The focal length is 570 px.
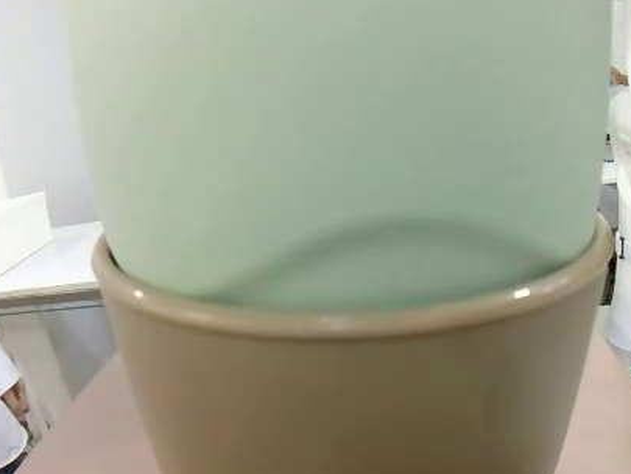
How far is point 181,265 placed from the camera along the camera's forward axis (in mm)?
63

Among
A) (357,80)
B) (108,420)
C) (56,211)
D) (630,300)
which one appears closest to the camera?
(357,80)

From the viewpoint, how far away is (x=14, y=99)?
5.832 feet

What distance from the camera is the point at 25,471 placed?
45.7 centimetres

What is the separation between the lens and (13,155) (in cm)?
176.1

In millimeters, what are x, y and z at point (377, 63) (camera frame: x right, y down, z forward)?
(6, -17, 52)

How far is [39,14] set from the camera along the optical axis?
1917mm

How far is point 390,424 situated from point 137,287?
34mm

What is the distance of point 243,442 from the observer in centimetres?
6.5

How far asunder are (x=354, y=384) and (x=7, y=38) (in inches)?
83.66

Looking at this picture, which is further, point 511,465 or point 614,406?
point 614,406

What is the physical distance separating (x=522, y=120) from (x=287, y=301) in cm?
3.2

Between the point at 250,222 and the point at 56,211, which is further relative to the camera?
the point at 56,211

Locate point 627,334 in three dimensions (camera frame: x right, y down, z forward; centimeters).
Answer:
(49.0, 14.2, 78.5)

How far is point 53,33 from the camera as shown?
2.026 m

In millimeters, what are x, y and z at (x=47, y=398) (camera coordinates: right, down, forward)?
(-1063, 619, 1997)

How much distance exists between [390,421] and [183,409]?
2.6 centimetres

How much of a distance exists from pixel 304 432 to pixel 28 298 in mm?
1286

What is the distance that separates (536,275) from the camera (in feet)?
0.206

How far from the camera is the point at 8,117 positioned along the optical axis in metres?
1.745

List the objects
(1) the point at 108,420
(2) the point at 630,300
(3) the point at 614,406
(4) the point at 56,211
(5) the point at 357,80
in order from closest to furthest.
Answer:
(5) the point at 357,80 < (3) the point at 614,406 < (1) the point at 108,420 < (2) the point at 630,300 < (4) the point at 56,211

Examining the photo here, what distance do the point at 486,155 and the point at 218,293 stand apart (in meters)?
0.033

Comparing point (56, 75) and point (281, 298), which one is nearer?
point (281, 298)
